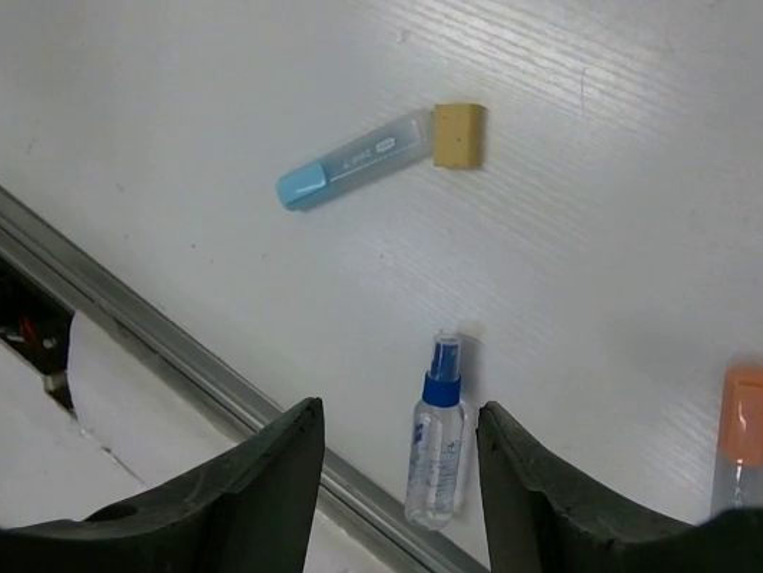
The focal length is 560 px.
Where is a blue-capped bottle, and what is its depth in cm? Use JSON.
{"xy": [438, 414], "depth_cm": 33.8}
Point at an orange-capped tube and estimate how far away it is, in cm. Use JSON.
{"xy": [753, 387], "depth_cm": 25.6}
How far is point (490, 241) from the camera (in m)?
0.316
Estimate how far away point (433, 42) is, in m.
0.298
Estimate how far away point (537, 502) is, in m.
0.081
